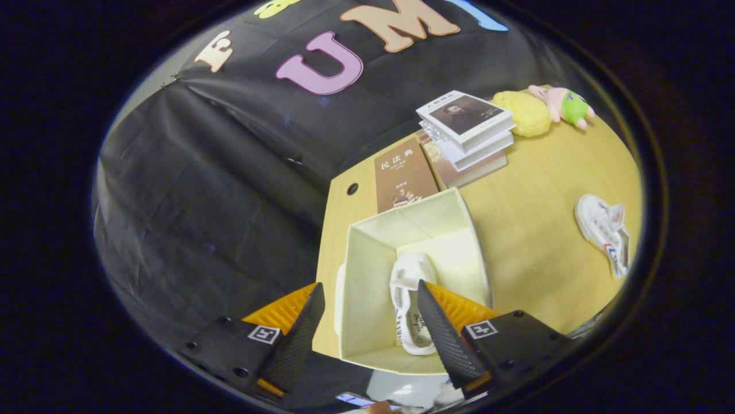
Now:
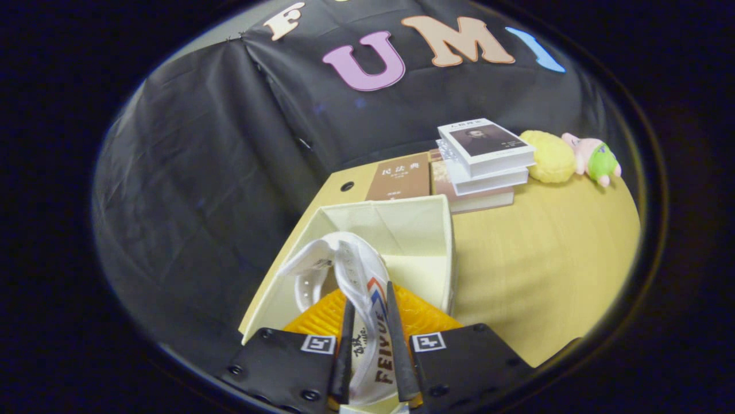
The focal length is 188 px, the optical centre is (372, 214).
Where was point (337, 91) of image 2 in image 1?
[305, 102]
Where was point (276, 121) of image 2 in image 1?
[258, 149]
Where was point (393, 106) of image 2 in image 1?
[362, 100]
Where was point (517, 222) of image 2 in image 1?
[518, 182]
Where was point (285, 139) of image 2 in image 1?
[274, 163]
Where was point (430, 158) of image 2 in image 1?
[420, 141]
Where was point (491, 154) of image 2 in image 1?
[476, 128]
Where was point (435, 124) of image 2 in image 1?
[411, 105]
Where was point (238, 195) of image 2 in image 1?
[256, 230]
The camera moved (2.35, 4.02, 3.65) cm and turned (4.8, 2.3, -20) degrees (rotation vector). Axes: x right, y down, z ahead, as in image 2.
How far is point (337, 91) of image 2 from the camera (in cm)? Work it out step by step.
Same point in image 1: (305, 102)
Lens distortion: too large to triangulate
Estimated depth ≈ 62.8 cm
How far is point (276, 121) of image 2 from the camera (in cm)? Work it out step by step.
Same point in image 1: (258, 149)
Lens distortion: too large to triangulate
Estimated depth ≈ 68.0 cm
